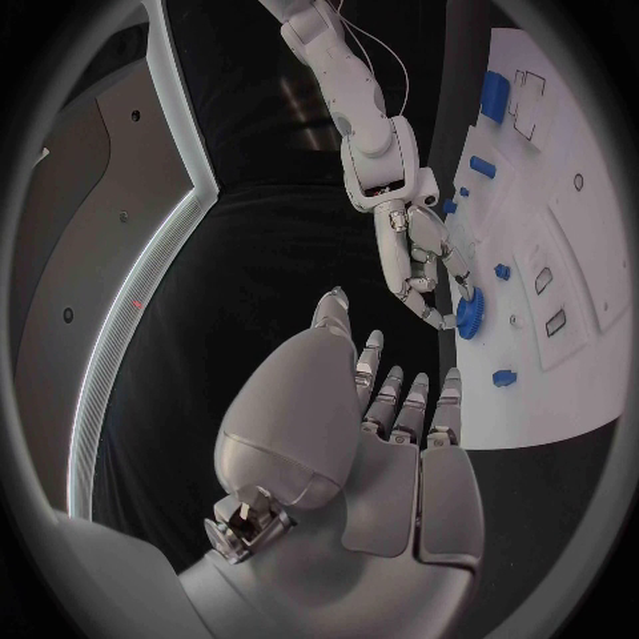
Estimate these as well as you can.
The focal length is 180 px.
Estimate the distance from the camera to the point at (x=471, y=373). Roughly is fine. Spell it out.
twenty-one centimetres
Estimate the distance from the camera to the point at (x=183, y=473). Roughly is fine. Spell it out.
forty-one centimetres
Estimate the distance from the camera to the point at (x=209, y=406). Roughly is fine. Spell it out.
fifty centimetres
